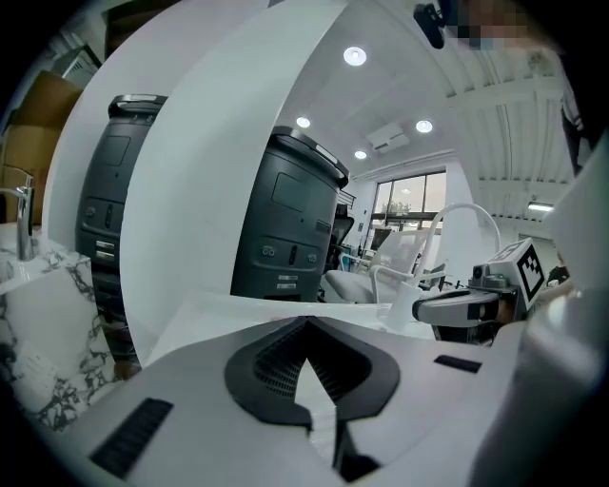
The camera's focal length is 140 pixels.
From the lens, pixel <391, 308> is about 0.31 m away.
The Euclidean distance from pixel <417, 202> to pixel <260, 252> measures 6.74 m.
The camera is separated from pixel <329, 275> by 1.04 m.
